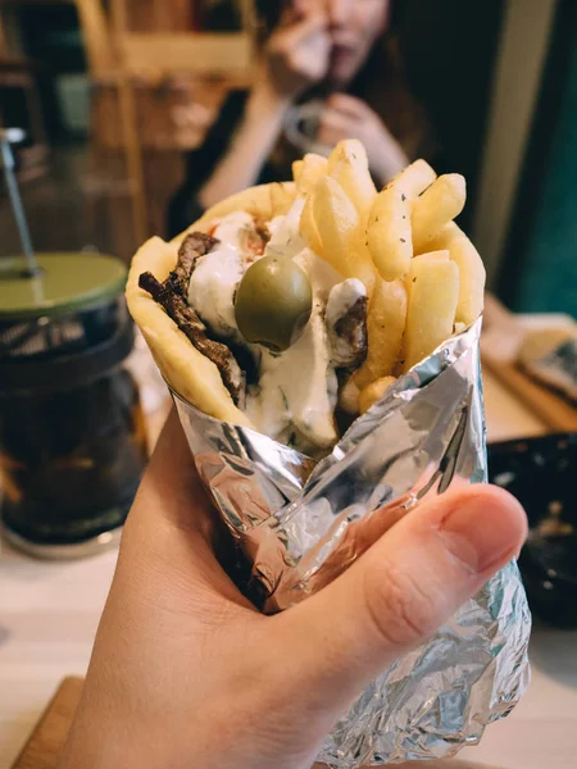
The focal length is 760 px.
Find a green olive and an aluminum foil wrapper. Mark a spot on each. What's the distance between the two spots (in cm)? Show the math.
Green olive: at (273, 303), depth ≈ 16.6 cm
Aluminum foil wrapper: at (348, 520), depth ≈ 17.4 cm
Difference across the image ≈ 5.2 cm
Depth difference = 17.4 - 16.6 = 0.8 cm
Distance = √(difference across the image² + depth difference²) = √(5.2² + 0.8²) = 5.3 cm
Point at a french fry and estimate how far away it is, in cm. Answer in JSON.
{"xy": [430, 305], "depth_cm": 16.6}
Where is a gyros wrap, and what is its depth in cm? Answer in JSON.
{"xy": [342, 413], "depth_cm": 18.5}
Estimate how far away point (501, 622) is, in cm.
19.3
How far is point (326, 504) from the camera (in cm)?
17.0
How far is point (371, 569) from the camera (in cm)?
16.5
